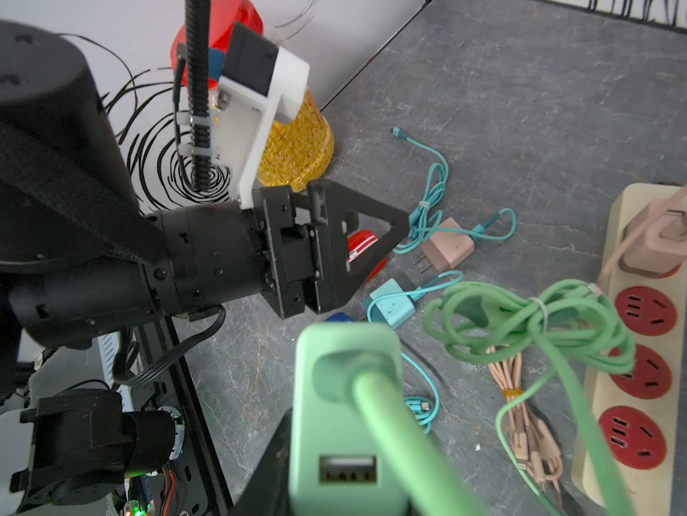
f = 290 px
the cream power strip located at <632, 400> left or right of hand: right
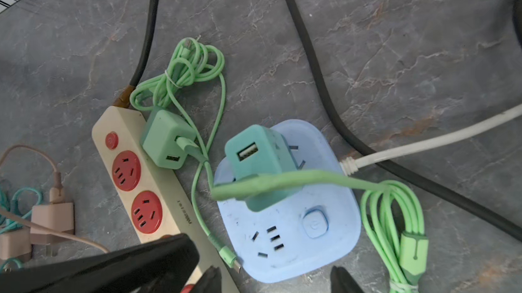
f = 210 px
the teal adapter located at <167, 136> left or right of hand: left
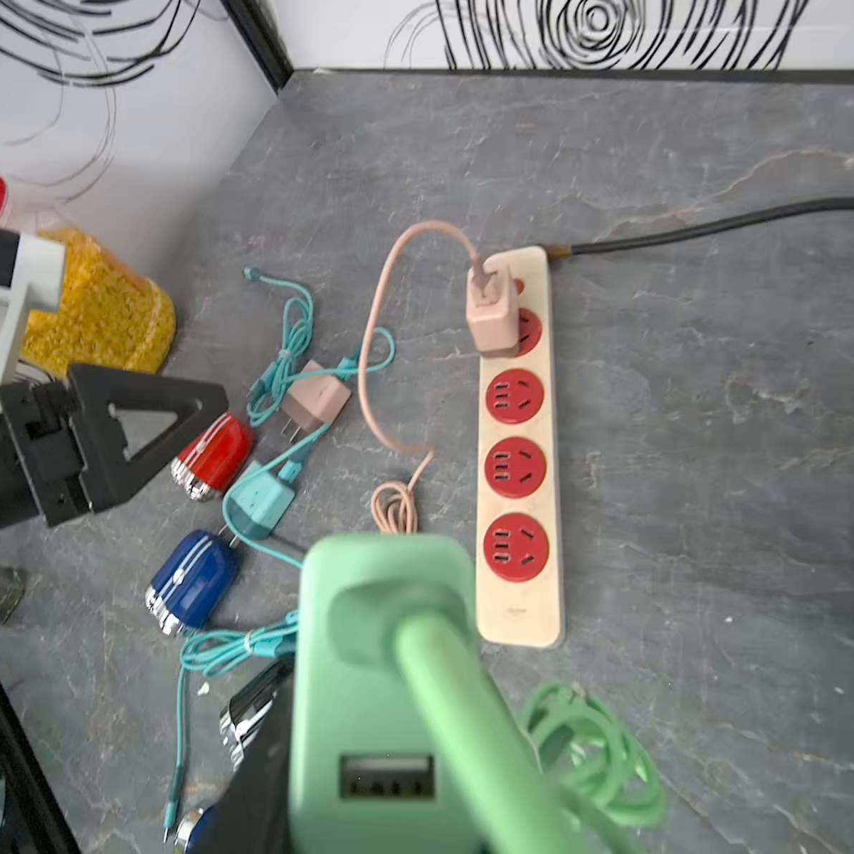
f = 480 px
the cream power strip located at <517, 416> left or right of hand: right
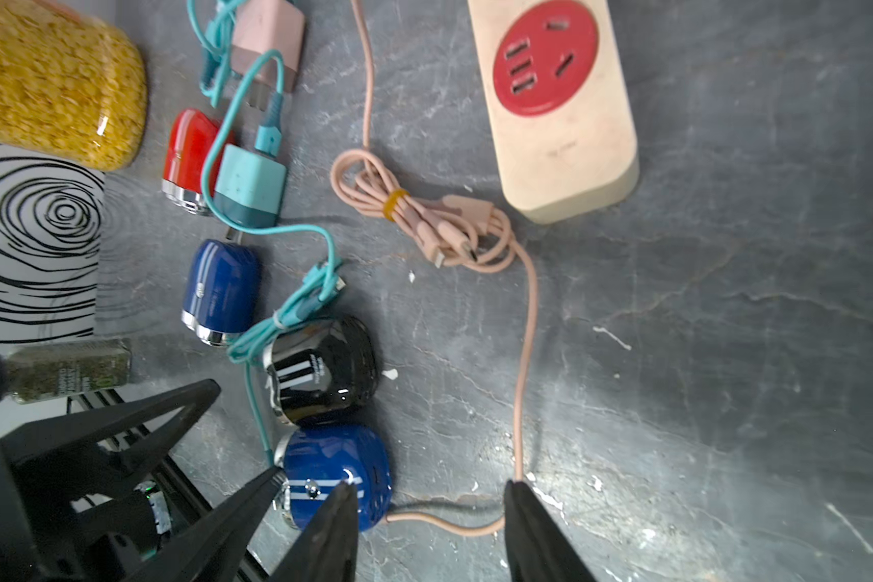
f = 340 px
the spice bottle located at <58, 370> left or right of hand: left
